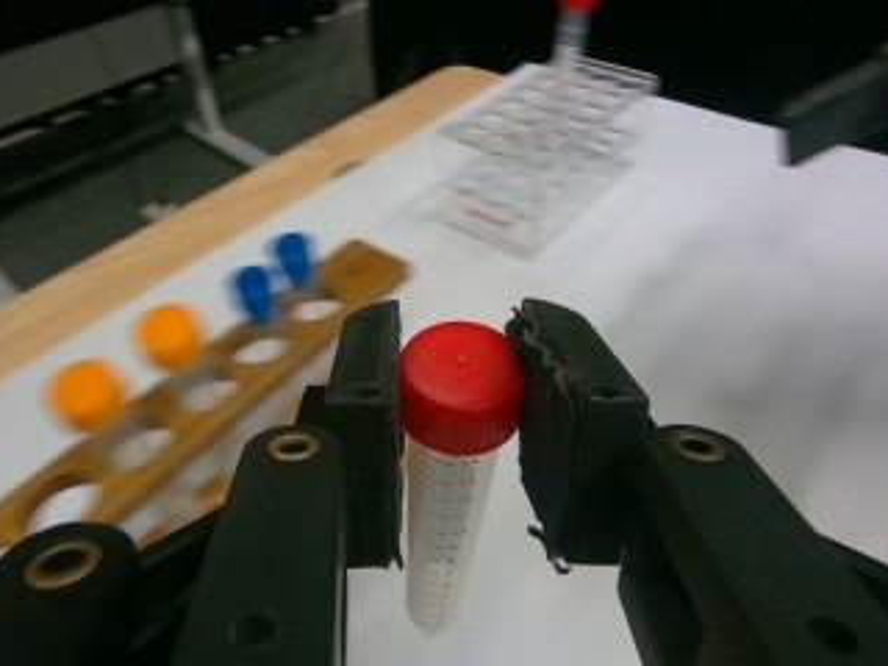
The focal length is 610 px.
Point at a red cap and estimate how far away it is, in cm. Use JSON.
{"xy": [462, 381], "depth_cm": 8.5}
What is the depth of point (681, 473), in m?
0.065
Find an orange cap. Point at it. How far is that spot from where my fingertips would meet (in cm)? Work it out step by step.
Where the fingertips would meet: pixel (453, 374), depth ≈ 11.4 cm
Orange cap: pixel (84, 392), depth ≈ 17.7 cm
Forward = object depth − fingertip depth = 17.7 − 11.4 = 6.3 cm
Right of the fingertips ≈ -10.4 cm
Down from the fingertips ≈ 1.0 cm
Total distance = √(forward² + right² + down²) = √(6.3² + (-10.4)² + 1.0²) = 12.2 cm
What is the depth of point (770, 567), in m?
0.051
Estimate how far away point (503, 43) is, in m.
1.331
